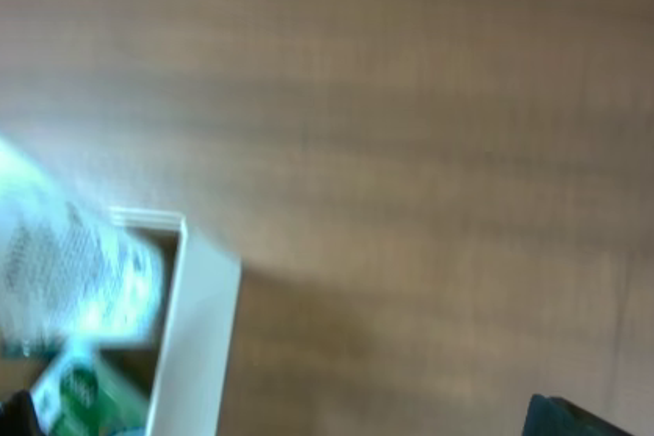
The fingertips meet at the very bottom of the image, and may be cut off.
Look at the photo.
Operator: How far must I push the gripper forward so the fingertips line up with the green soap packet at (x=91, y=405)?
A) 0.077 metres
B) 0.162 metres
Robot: B) 0.162 metres
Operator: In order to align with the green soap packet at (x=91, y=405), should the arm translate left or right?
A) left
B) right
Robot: A) left
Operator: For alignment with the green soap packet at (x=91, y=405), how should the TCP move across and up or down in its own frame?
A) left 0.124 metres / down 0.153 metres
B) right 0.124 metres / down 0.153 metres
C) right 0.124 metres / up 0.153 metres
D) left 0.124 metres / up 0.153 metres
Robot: A) left 0.124 metres / down 0.153 metres
